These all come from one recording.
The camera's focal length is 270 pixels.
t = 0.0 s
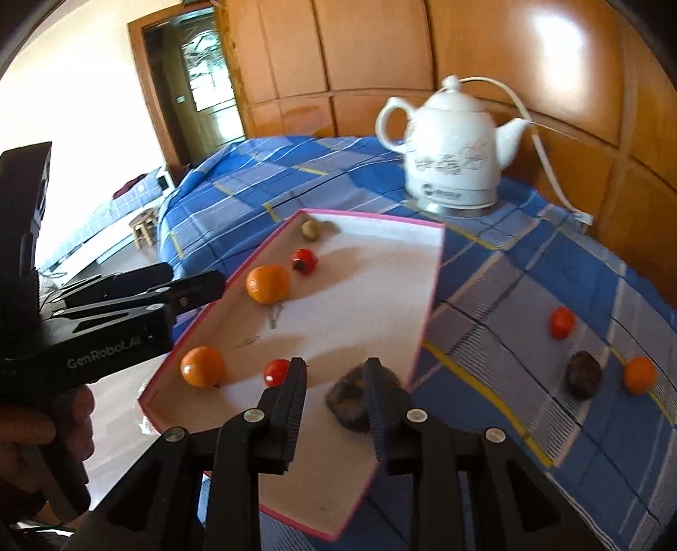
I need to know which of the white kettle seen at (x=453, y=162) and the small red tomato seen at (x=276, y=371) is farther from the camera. white kettle
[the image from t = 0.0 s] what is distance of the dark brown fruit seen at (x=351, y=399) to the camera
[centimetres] 14.8
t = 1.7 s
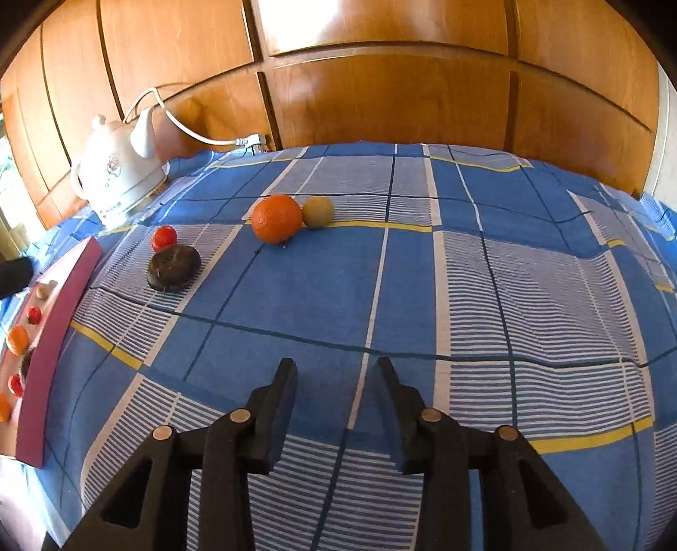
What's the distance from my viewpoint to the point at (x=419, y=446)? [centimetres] 6.4
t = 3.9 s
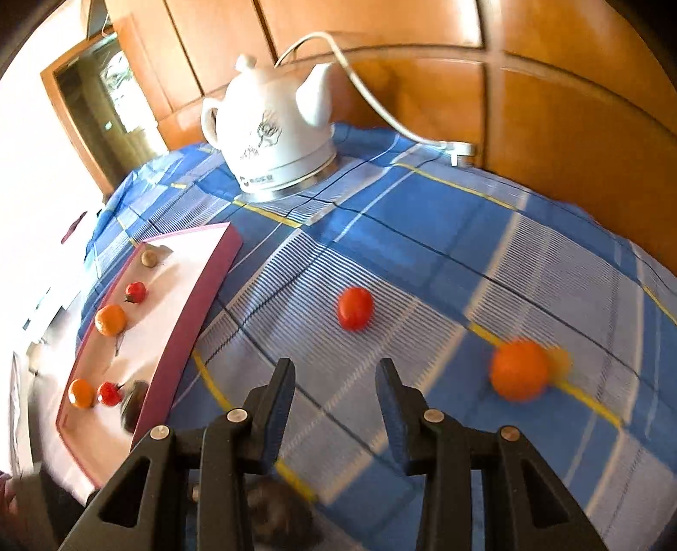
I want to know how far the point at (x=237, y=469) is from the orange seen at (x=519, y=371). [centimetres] 14.4
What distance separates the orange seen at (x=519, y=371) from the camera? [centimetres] 11.6
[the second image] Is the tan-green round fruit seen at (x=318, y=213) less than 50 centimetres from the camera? yes
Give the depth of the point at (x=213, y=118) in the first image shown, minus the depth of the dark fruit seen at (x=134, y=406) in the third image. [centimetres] 308.9
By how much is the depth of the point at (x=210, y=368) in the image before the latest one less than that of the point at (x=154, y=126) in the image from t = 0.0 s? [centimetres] 159.5
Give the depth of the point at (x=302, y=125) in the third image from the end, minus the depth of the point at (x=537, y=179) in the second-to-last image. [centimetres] 66.0
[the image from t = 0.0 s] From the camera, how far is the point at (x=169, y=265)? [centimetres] 18.0
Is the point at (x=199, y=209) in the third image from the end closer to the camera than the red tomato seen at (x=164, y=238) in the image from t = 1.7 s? no
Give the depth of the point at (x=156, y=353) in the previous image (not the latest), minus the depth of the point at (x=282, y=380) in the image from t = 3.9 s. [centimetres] 4.1
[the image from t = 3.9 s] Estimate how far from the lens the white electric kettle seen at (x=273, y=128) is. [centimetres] 26.0
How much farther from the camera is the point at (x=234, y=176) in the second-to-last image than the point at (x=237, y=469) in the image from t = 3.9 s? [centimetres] 27.6
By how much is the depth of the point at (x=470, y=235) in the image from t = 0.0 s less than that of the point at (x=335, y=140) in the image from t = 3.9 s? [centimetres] 11.2
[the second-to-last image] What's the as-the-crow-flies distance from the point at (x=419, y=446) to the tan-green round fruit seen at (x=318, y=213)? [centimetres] 17.7
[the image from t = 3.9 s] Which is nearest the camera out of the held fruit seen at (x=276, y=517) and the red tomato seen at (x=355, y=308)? held fruit
